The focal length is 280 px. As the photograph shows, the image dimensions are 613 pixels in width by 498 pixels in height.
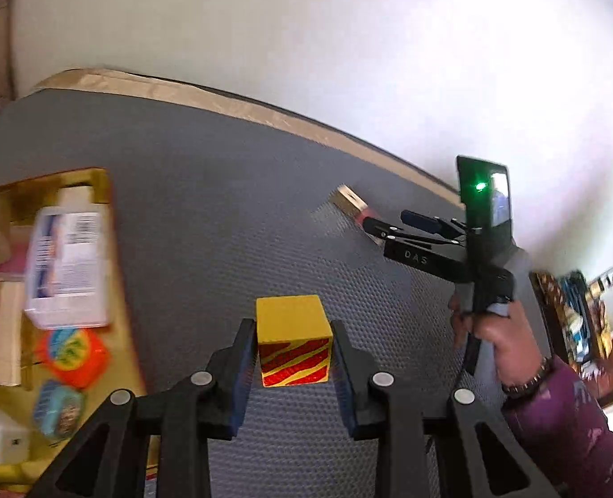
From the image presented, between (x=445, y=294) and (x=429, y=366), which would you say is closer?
(x=429, y=366)

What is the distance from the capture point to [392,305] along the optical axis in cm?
29.6

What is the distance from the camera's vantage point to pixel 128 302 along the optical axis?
0.184m

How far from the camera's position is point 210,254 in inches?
9.56

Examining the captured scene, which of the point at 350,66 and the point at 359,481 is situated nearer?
the point at 359,481

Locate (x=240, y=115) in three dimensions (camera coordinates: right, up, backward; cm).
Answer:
(-10.3, 21.6, -39.5)

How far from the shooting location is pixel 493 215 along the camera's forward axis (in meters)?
0.162

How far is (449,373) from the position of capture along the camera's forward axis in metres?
0.275

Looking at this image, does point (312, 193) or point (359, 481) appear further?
point (312, 193)

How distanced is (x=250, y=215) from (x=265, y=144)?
0.459 ft

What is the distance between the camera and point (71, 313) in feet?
0.399

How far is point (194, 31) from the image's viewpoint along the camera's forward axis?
1.136ft

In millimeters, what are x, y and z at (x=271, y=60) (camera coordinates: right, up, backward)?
(-57, 332, -399)

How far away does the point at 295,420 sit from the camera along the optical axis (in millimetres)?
173

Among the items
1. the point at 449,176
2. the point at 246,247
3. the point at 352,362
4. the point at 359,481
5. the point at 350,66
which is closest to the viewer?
the point at 352,362

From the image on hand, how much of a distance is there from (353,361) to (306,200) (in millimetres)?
265

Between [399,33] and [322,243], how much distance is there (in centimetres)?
38.5

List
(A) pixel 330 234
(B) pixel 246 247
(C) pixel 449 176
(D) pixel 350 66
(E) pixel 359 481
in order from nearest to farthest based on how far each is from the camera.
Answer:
(E) pixel 359 481
(B) pixel 246 247
(A) pixel 330 234
(D) pixel 350 66
(C) pixel 449 176

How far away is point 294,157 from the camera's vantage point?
1.231 feet

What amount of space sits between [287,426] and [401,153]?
527mm

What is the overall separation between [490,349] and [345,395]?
7.46 inches

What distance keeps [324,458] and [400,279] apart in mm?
226

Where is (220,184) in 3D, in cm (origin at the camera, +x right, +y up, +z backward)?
(-9.7, 7.3, -29.5)
